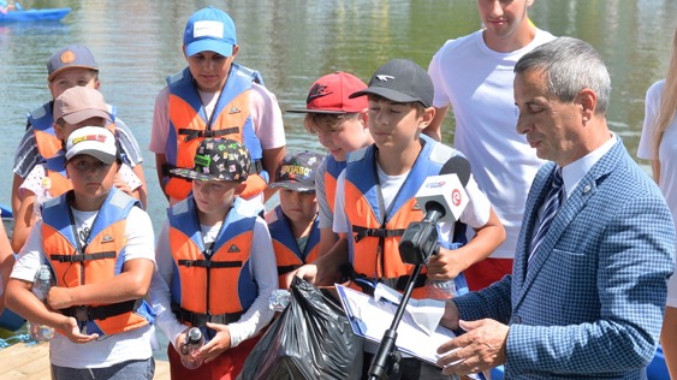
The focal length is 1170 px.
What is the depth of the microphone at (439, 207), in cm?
369.1
